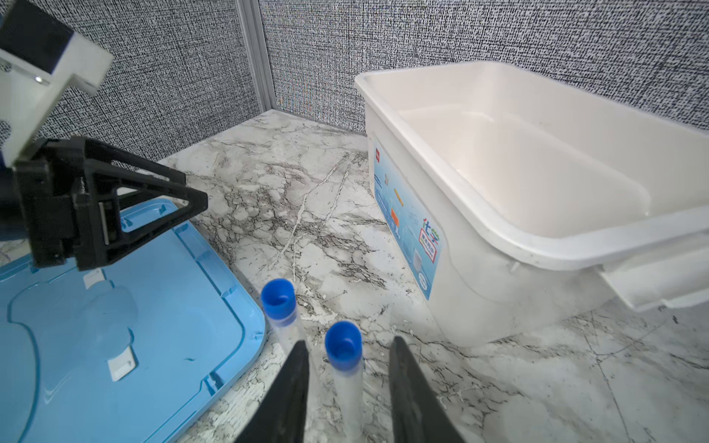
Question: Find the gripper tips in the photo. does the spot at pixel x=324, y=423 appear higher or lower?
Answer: The spot at pixel x=324, y=423 is lower in the photo.

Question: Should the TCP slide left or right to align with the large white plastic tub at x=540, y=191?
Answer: Right.

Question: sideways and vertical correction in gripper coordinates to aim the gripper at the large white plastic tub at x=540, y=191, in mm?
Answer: It's 261 millimeters right and 35 millimeters down in the gripper's frame.

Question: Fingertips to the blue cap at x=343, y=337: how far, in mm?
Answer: The gap is 10 millimeters.

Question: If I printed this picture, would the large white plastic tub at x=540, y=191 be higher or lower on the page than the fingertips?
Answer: In the picture, the large white plastic tub at x=540, y=191 appears higher than the fingertips.

